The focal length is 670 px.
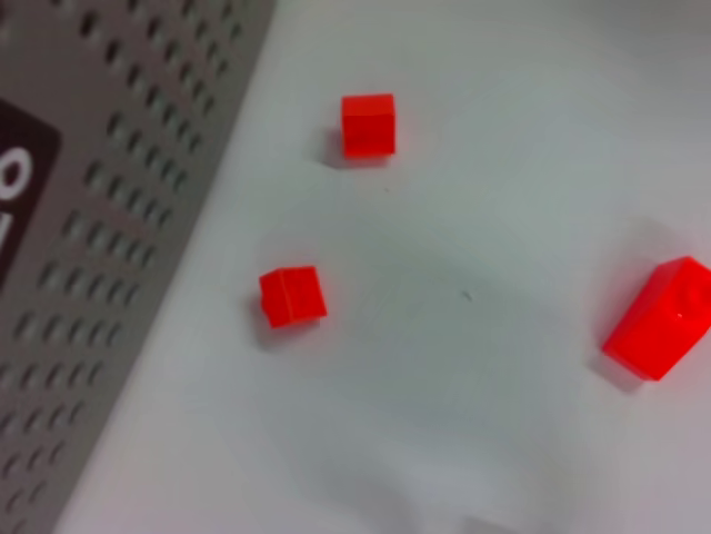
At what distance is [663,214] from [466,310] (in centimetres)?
6.5

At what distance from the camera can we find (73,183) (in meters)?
0.122

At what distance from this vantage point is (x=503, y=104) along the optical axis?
209mm

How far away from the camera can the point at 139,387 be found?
0.203 metres

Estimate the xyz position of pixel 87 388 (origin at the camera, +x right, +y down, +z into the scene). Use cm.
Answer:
(-6.2, 2.8, 16.3)

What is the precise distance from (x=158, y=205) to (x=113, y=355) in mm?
40

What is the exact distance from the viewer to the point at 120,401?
20.3 cm

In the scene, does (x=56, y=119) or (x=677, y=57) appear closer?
(x=56, y=119)

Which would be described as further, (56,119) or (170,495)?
(170,495)

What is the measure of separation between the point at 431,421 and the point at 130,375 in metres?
0.091

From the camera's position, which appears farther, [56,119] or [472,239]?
[472,239]

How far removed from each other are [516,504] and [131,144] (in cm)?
14.2

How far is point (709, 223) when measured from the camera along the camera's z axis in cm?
20.2

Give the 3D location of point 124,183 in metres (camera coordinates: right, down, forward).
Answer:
(-0.046, -0.018, 0.141)

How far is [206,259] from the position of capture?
207mm

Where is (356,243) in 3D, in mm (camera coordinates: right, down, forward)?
(2, -9, 206)

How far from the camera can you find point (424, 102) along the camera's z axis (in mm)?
210

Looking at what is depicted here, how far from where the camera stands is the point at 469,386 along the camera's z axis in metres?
0.199

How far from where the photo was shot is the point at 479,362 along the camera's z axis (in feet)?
0.656

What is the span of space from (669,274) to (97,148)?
5.93 inches

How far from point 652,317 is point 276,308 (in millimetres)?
103
